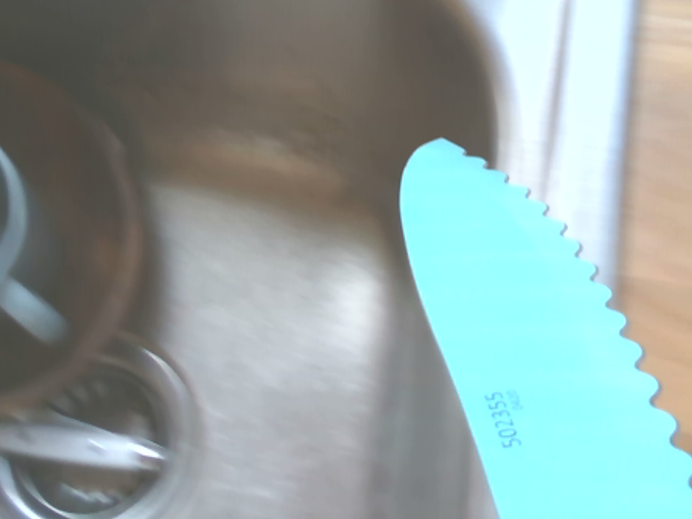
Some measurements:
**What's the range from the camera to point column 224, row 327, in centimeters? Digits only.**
51.9

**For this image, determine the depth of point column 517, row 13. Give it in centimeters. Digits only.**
34.4

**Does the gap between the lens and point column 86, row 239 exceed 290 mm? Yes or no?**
yes

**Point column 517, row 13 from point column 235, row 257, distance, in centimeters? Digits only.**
23.8

